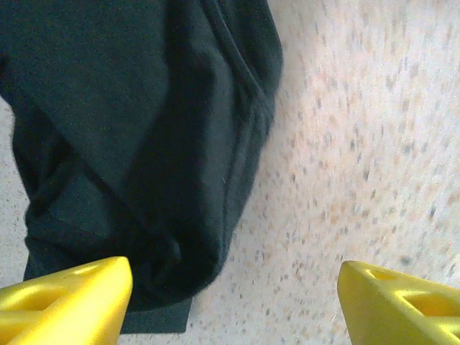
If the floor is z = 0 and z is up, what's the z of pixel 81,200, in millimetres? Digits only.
44

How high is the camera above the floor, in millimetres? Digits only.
168

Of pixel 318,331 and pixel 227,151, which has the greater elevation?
pixel 227,151

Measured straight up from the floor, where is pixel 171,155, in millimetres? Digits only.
32

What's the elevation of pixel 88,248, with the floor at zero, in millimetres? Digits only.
45

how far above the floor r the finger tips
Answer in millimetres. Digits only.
86

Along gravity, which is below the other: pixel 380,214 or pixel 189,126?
pixel 380,214

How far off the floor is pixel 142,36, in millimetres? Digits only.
34

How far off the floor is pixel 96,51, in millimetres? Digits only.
41

